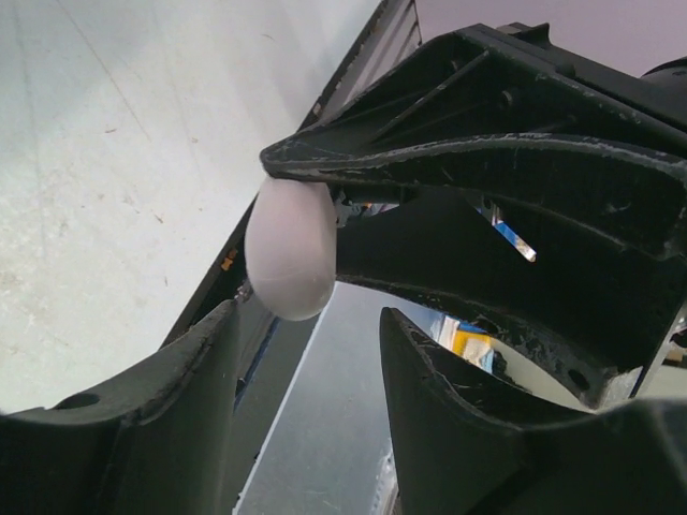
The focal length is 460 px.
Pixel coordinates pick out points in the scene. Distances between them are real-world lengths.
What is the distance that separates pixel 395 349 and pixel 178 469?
0.06 metres

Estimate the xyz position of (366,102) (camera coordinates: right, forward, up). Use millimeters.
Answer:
(8, 162, 54)

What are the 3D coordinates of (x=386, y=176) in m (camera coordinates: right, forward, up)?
(0.013, 0.138, 0.024)

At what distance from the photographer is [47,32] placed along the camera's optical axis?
0.21 metres

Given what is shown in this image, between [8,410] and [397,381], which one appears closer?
[397,381]

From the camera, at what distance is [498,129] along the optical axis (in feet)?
0.46

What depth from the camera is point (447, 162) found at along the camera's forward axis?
127 millimetres

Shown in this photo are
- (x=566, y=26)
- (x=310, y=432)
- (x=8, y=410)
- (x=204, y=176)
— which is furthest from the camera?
(x=566, y=26)

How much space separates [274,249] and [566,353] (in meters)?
0.09

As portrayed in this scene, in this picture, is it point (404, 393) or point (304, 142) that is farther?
point (304, 142)

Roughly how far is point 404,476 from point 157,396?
0.07 m

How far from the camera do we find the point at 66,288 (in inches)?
8.85

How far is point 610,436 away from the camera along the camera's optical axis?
0.04m

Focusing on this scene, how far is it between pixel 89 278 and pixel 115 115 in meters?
0.09

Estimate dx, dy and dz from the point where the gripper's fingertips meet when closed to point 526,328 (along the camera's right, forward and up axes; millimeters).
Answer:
(70, 2, -5)

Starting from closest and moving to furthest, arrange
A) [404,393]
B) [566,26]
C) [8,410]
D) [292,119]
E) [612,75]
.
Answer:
[404,393]
[612,75]
[8,410]
[292,119]
[566,26]

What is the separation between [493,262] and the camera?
0.551 feet

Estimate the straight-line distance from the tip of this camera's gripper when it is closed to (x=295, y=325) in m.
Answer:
0.28

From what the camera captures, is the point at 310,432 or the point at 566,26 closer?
the point at 310,432

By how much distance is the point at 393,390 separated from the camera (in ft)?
0.41

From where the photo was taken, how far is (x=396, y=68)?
0.16 meters

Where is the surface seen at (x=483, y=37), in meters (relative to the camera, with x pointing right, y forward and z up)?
(0.044, 0.146, 0.069)

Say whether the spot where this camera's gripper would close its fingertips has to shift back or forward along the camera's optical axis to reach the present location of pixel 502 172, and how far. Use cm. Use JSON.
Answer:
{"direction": "back", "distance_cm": 2.8}

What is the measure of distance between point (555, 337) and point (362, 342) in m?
0.43

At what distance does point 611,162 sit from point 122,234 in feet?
0.78

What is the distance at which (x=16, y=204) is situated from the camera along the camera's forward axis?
0.20m

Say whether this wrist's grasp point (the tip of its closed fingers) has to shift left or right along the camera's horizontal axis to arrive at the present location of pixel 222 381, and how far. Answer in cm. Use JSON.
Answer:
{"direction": "left", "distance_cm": 2.2}
